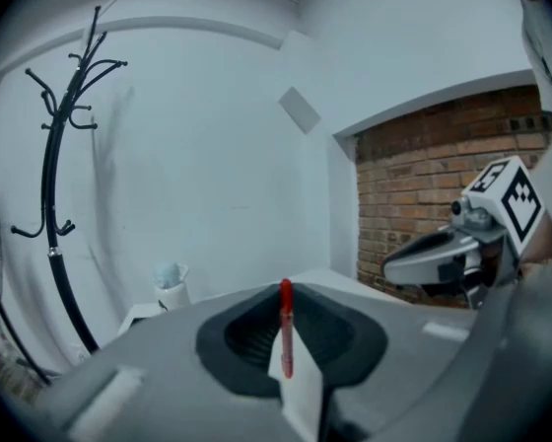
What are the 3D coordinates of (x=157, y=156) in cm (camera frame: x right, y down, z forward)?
(-46.6, -24.3, 45.8)

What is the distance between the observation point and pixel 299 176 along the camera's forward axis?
0.757m

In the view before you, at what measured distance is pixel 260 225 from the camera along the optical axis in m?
0.677

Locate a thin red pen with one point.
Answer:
(286, 329)

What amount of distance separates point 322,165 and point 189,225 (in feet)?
2.120

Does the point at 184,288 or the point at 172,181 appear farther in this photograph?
the point at 172,181

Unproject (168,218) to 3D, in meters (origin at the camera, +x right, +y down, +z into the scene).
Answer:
(-0.414, -0.004, 0.500)

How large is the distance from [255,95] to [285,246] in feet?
2.621

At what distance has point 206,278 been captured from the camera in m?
0.577

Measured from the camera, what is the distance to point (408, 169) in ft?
1.535

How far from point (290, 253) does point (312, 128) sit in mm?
669

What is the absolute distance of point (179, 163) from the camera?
0.503m

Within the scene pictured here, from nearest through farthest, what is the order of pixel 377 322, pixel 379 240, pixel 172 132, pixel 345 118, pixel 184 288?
pixel 377 322 < pixel 184 288 < pixel 172 132 < pixel 345 118 < pixel 379 240

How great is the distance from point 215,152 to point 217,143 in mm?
42

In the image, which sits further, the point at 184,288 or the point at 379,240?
the point at 379,240

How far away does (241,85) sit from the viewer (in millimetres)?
573

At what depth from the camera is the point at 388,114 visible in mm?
420

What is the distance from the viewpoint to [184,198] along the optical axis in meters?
0.525
